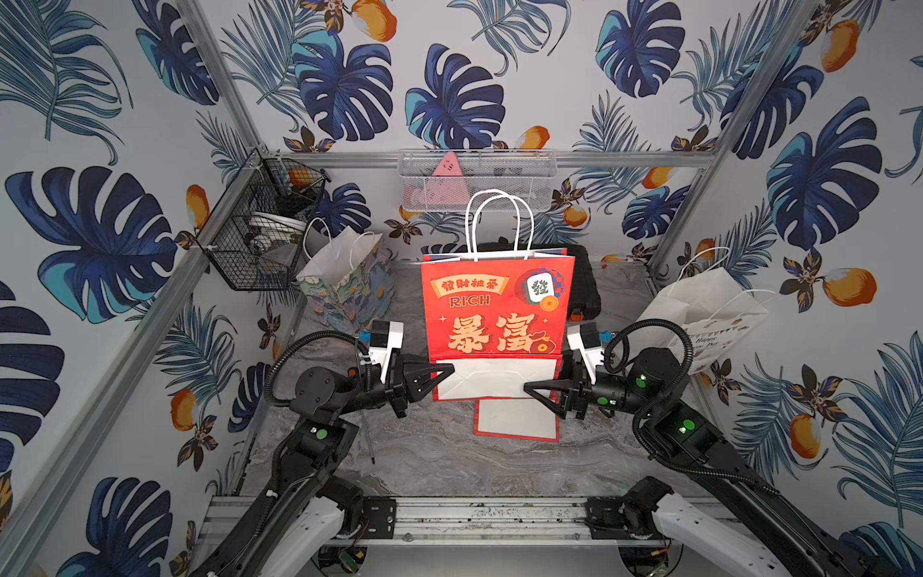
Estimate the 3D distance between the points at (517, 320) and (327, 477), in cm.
36.7
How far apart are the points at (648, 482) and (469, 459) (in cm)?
37.6
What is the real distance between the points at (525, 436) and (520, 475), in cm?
9.1
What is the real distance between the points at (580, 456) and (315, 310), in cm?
75.5
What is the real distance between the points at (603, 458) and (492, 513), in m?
0.291
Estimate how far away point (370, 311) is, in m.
0.998
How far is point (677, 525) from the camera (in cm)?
59.8
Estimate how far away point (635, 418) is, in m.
0.539
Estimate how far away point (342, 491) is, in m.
0.672
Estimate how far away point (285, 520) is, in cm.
47.4
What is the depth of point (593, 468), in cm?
83.5
